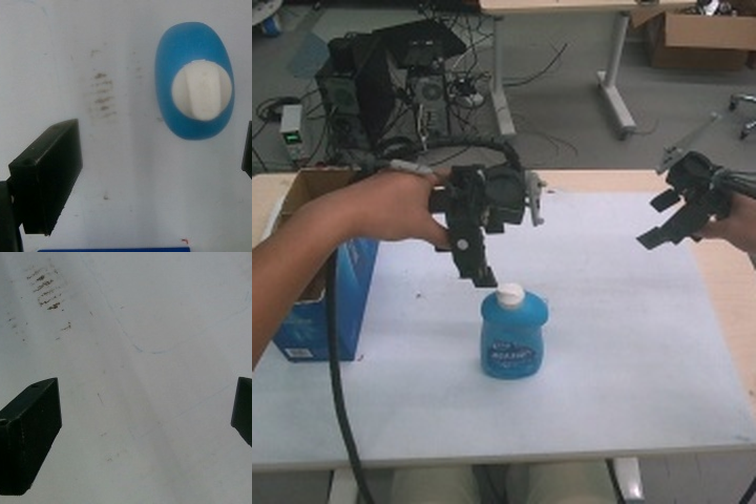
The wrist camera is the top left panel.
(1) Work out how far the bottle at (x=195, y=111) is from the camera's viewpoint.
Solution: 11.8 cm
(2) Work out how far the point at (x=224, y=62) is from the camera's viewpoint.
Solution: 13.7 cm
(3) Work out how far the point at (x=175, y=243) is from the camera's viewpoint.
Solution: 34.0 cm
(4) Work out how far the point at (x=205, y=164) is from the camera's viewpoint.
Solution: 31.6 cm
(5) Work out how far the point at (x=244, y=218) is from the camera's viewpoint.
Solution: 31.8 cm
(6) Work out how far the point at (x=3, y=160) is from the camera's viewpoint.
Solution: 36.7 cm
